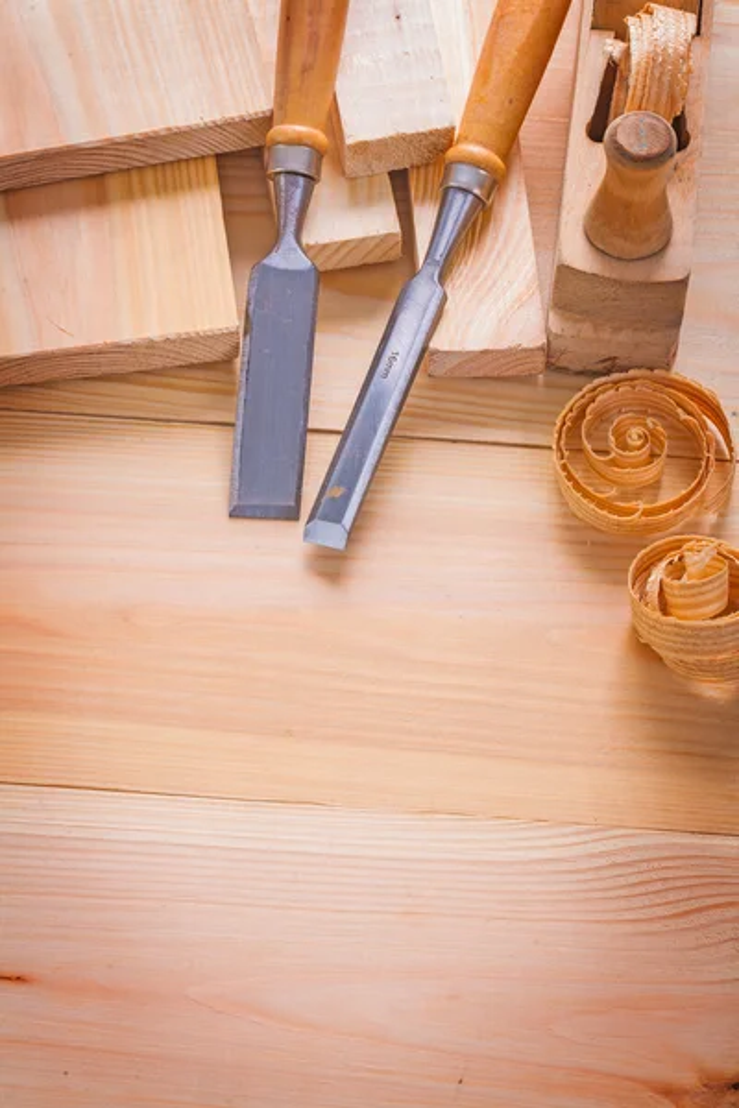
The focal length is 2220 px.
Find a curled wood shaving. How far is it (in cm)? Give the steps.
Pixel: (642, 451)
Opposite edges: (557, 469), (730, 433)
Apparent size = √((730 - 557)² + (469 - 433)²) = 177 px
Actual size ≈ 6.6 cm
Depth = focal length × actual size / apparent size = 2220 × 6.6 / 177 = 82.8 cm
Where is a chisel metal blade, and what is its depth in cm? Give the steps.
Pixel: (388, 379)
Opposite edges: (322, 545), (466, 191)
Apparent size = √((466 - 322)² + (545 - 191)²) = 382 px
Actual size ≈ 13.9 cm
Depth = focal length × actual size / apparent size = 2220 × 13.9 / 382 = 80.8 cm
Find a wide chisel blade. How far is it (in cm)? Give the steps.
Pixel: (276, 377)
Opposite edges: (261, 517), (294, 174)
Apparent size = √((294 - 261)² + (517 - 174)²) = 345 px
Actual size ≈ 12.6 cm
Depth = focal length × actual size / apparent size = 2220 × 12.6 / 345 = 81.1 cm
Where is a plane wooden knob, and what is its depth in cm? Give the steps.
Pixel: (634, 187)
Opposite edges: (623, 257), (647, 111)
Apparent size = √((647 - 623)² + (257 - 111)²) = 148 px
Actual size ≈ 5.1 cm
Depth = focal length × actual size / apparent size = 2220 × 5.1 / 148 = 76.5 cm
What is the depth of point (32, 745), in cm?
79.3
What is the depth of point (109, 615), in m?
0.808
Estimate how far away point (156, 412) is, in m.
0.837
